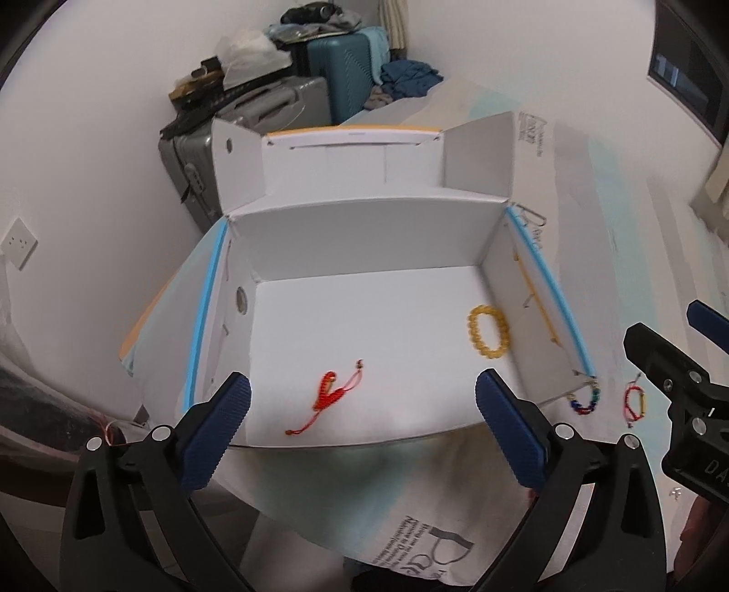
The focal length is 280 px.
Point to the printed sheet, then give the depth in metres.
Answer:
[455,523], 0.216 metres

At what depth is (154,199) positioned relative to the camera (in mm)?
583

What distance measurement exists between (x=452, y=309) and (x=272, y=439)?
271 millimetres

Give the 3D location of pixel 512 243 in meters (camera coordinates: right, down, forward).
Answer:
(0.182, -0.067, 0.299)

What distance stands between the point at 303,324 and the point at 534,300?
10.85 inches

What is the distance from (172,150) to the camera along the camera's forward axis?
0.472 meters

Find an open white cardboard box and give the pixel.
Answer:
(364, 318)

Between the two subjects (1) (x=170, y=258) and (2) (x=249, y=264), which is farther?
(1) (x=170, y=258)

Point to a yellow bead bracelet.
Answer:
[487, 333]

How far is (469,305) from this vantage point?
0.357m

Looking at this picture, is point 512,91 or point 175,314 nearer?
point 175,314

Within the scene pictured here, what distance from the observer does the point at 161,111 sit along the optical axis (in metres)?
0.465

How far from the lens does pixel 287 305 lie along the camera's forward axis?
358mm

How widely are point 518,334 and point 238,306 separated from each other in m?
0.339

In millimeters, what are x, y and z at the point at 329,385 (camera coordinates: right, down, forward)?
(-35, 95, 297)

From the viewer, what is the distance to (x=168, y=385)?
31.4cm

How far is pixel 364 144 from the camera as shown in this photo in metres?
0.461

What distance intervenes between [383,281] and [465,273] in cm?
12.3

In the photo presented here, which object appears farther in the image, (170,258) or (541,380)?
(170,258)

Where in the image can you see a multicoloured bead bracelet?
(587,400)

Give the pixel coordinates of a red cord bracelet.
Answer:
(329, 395)

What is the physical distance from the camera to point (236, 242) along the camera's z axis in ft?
0.995
